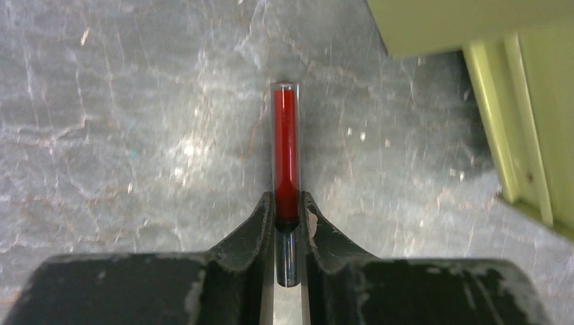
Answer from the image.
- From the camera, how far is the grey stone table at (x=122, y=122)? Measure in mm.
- The camera is 139 mm from the grey stone table at (x=122, y=122).
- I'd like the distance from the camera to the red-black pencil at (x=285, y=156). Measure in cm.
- Close to 13.5 cm.
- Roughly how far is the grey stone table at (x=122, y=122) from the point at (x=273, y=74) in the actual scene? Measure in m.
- Around 0.076 m.
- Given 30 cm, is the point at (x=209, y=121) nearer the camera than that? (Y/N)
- Y
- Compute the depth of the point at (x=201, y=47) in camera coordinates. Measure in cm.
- Looks like 13.3 cm.
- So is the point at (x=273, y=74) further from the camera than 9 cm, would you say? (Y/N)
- Y
